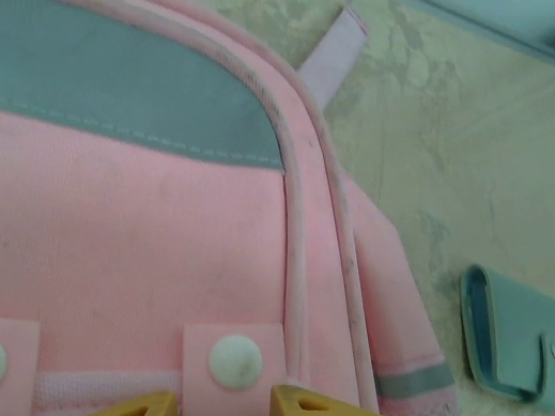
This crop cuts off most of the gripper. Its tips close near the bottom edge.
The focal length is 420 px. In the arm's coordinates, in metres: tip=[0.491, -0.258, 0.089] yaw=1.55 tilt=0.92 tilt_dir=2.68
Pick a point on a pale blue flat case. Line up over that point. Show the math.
Pale blue flat case: at (509, 342)
Spot straight below the gripper: (214, 406)
Gap right in the image ~ 0.227 m
Gap up in the image ~ 0.036 m
Image right, in the arm's axes = (cos(yaw), sin(yaw)) = (cos(1.55), sin(1.55)) = (0.021, 1.000)
Image up, in the arm's axes = (-sin(yaw), cos(yaw)) = (-1.000, 0.021)
Move = gap right * image right + gap up * image up = 0.227 * (0.021, 1.000) + 0.036 * (-1.000, 0.021) = (-0.031, 0.228) m
New position = tip + move = (0.491, -0.258) + (-0.031, 0.228) = (0.460, -0.030) m
Length of the move = sqrt((-0.031)**2 + 0.228**2) = 0.230 m
Lined up before the move (within 0.02 m)? 0.230 >= 0.02, so no
